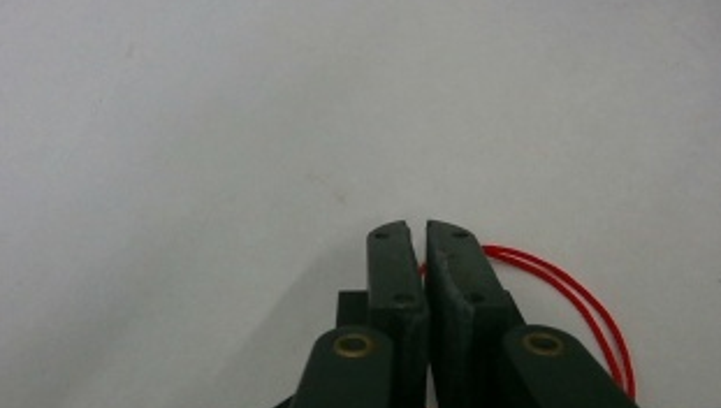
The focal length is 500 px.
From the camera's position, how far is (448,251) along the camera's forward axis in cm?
8.9

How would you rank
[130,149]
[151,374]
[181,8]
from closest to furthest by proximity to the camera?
[151,374], [130,149], [181,8]

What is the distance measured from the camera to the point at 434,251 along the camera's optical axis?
0.091m

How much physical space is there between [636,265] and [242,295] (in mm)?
93

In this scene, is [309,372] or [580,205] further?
[580,205]

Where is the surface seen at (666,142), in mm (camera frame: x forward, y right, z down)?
(132, 82, -16)

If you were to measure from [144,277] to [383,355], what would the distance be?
0.240ft

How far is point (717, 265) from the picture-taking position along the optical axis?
116 mm

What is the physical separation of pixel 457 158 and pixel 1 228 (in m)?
0.115

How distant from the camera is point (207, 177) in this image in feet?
0.424

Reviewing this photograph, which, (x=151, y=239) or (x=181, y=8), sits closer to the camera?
(x=151, y=239)

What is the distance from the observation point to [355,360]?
6.6cm

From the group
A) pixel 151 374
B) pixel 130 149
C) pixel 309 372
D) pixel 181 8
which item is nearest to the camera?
pixel 309 372

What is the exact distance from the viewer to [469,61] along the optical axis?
5.76 inches

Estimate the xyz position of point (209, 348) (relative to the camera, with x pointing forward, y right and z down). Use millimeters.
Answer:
(109, -33, 32)

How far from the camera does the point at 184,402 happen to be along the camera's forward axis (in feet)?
0.341

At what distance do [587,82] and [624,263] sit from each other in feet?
0.180

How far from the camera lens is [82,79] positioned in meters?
0.145

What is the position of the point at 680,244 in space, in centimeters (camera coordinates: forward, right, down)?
(11.8, 7.7, 1.0)

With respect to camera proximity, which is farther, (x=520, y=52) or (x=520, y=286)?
(x=520, y=52)

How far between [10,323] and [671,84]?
18.0 centimetres

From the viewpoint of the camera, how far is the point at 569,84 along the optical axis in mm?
142

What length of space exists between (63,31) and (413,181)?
115 mm
